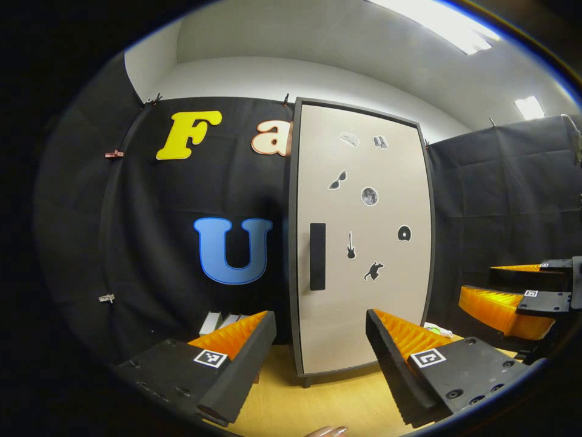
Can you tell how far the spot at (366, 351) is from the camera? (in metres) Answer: 0.376 m.
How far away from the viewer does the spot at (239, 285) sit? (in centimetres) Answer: 78.5 cm.
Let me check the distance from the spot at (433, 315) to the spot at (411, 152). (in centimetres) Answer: 134.9 cm.
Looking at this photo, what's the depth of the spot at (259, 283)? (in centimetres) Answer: 81.2 cm.
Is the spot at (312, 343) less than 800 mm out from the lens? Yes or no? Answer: Yes.
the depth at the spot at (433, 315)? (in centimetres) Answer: 95.7 cm.
